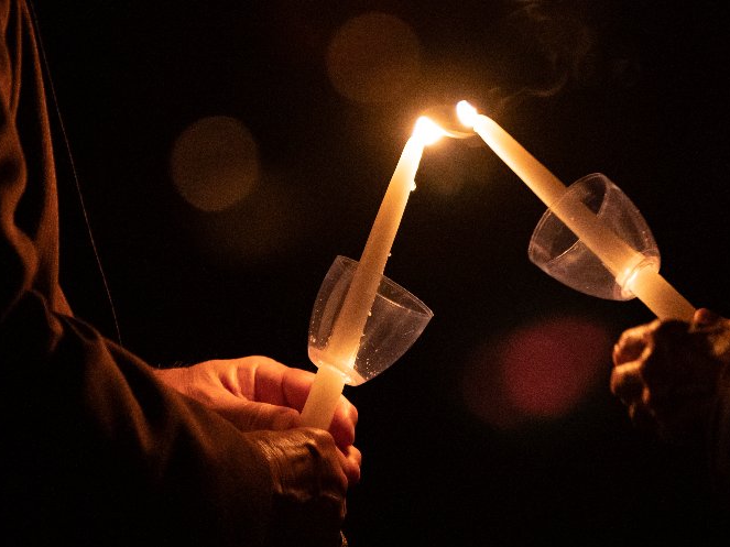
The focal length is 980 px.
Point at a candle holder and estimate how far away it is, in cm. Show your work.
Pixel: (378, 326)
Opposite edges: (308, 323), (426, 326)
Span in the image = sqrt((426 - 308)^2 + (326 - 323)^2) = 118 px
True span: about 6.0 cm
Distance from the camera = focal length * true span / span in the image = 980 * 6.0 / 118 = 49.8 cm
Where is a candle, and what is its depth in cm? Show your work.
Pixel: (365, 282)
Opposite edges: (315, 427), (424, 116)
Span in the image = sqrt((424 - 315)^2 + (427 - 116)^2) = 330 px
True span: about 15.9 cm
Distance from the camera = focal length * true span / span in the image = 980 * 15.9 / 330 = 47.2 cm
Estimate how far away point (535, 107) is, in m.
0.674
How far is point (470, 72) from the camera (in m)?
0.674
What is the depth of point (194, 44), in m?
0.679
